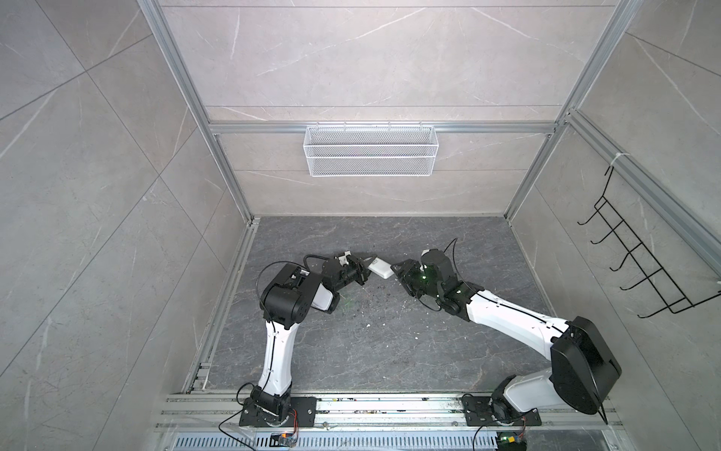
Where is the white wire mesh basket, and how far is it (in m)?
(358, 155), 0.955 m
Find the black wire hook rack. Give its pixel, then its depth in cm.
(626, 236), 72.7 cm
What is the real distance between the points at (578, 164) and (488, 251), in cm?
41.7
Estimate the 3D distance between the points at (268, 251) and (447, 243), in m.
0.736
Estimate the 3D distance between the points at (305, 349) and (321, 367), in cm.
7.6
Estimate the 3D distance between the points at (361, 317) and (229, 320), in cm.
44.7
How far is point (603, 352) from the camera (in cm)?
45.0
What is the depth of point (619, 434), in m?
0.729
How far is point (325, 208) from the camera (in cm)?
124.8
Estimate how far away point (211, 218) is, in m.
0.996
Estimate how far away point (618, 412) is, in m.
0.756
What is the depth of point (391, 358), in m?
0.844
